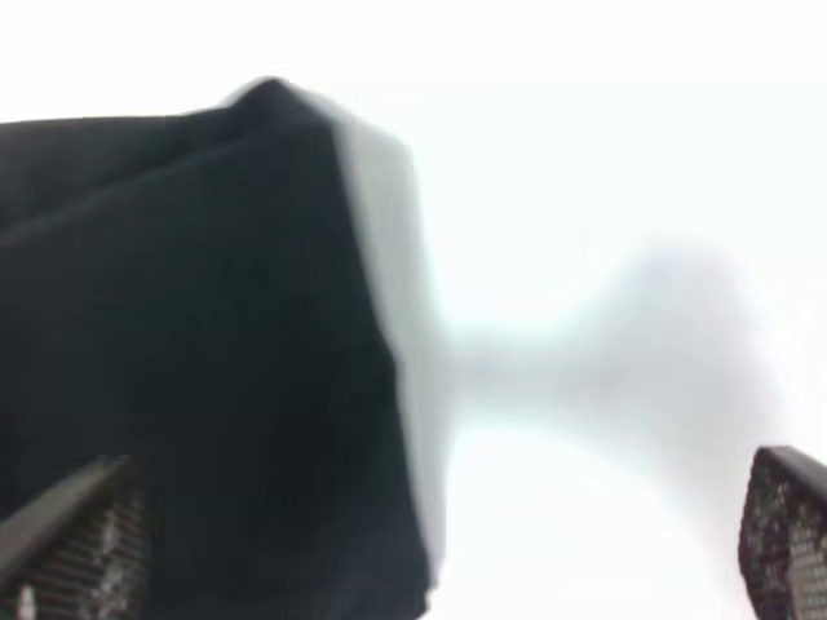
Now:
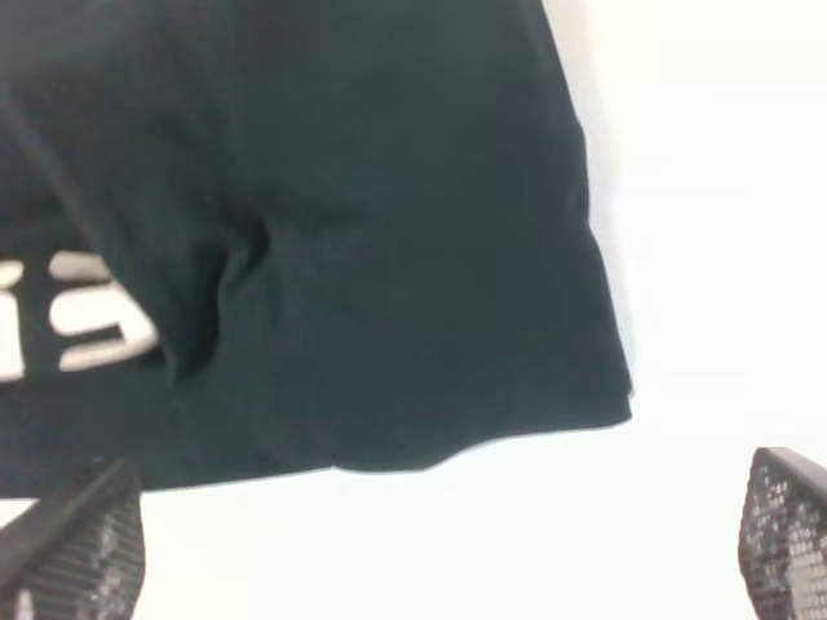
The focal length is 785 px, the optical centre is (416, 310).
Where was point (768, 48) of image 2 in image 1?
[507, 242]
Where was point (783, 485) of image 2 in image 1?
on the gripper
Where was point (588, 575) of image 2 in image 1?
out of view
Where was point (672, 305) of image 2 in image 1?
[448, 484]
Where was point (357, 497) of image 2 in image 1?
out of view
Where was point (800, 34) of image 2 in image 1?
[532, 228]
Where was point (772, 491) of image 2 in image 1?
on the gripper
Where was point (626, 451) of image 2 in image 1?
out of view
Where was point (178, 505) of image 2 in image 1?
out of view
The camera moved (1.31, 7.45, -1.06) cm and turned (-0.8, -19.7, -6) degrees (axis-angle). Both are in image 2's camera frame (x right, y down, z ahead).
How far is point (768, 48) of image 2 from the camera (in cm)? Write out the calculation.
Same point in image 1: (507, 242)
Lens distortion: small
Corrected for the turn = (507, 242) rotated by (0.8, 19.7, 6) degrees = (812, 249)
Disparity in y = 249 - 48 = 201 px
Pixels from centre = 249 - 310 = -61 px
Depth = (focal length × move down - pixels from centre × move ahead) / disparity = (785 × 7.45 - (-61) × (-1.06)) / 201 = (5848.25 - 64.66) / 201 = 5783.59 / 201 = 28.8 cm
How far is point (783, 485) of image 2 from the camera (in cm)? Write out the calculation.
Same point in image 1: it moves with the camera, so can't triangulate
Depth ≈ 10.4 cm
